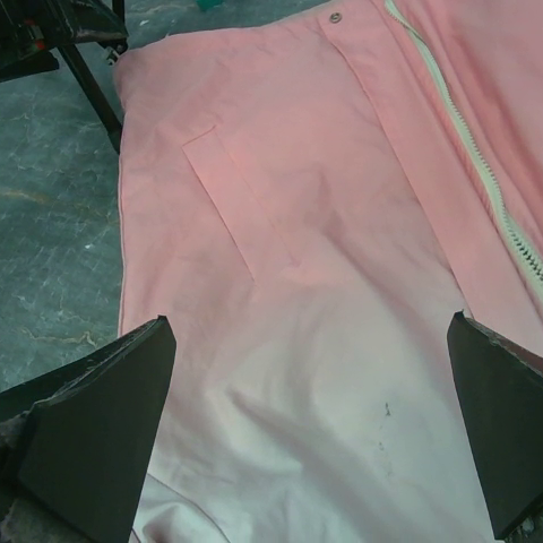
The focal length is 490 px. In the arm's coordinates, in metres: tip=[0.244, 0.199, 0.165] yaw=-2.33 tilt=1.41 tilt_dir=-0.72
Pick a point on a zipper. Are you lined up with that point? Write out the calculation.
Zipper: pixel (526, 257)
Going straight down, the gripper lands at: (366, 424)
Gap right in the image ≈ 0.099 m
Gap up in the image ≈ 0.089 m
Image right, in the arm's axes = (cos(yaw), sin(yaw)) = (cos(-2.33), sin(-2.33)) = (-0.688, -0.725)
Image up, in the arm's axes = (-sin(yaw), cos(yaw)) = (0.725, -0.688)
Move = gap right * image right + gap up * image up = 0.099 * (-0.688, -0.725) + 0.089 * (0.725, -0.688) = (-0.004, -0.133) m
New position = tip + move = (0.244, 0.199) + (-0.004, -0.133) = (0.240, 0.066) m
Distance to move = sqrt((-0.004)^2 + (-0.133)^2) = 0.133 m
Lined up (within 0.02 m)? 0.133 >= 0.02, so no
